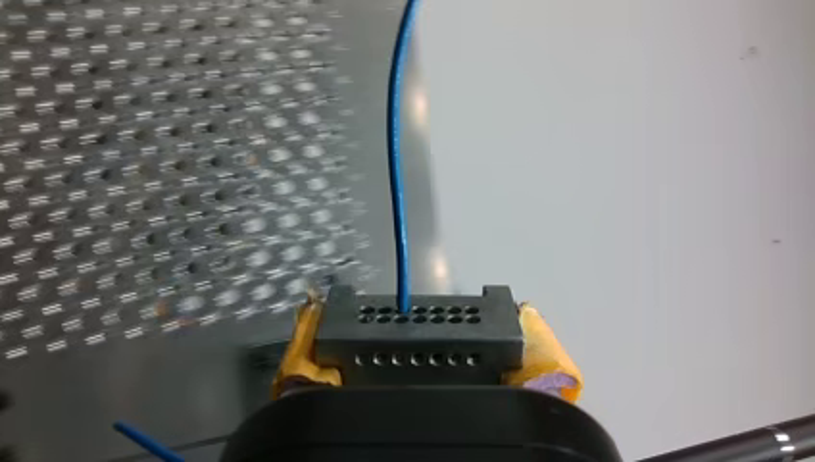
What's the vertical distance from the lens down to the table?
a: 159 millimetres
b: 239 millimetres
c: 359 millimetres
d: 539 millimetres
c
